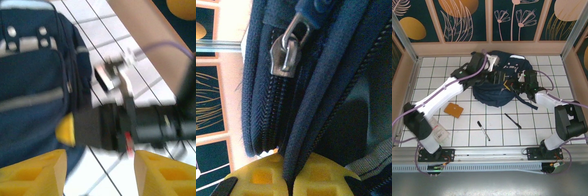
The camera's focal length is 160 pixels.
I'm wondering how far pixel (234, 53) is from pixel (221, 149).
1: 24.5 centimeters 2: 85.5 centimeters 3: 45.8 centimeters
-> 3
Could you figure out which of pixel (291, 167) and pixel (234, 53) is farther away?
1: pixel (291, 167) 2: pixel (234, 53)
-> 2
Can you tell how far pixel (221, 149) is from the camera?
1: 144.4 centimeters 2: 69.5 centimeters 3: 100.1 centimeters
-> 2
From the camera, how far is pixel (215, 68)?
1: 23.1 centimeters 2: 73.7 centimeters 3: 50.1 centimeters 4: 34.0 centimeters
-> 2
